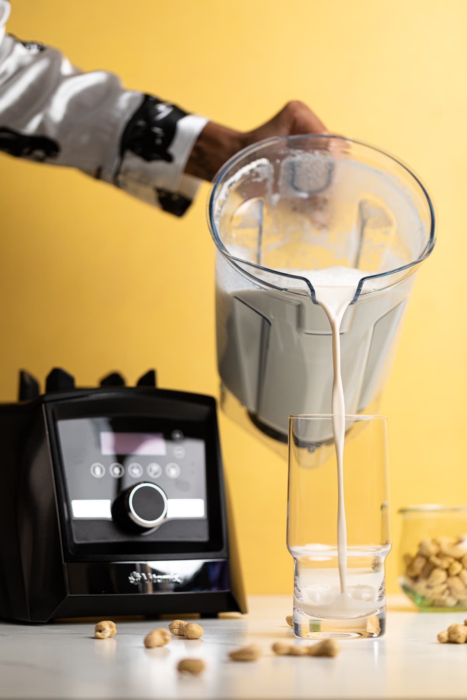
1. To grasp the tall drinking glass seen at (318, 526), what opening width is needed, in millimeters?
around 69 mm
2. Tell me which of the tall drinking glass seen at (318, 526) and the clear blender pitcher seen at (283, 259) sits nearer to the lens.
the tall drinking glass
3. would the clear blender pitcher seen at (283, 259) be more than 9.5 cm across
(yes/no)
yes
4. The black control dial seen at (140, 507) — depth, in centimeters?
around 87 cm
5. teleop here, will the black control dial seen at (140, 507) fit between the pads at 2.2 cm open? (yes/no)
no
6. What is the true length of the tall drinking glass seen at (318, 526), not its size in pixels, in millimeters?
around 153 mm
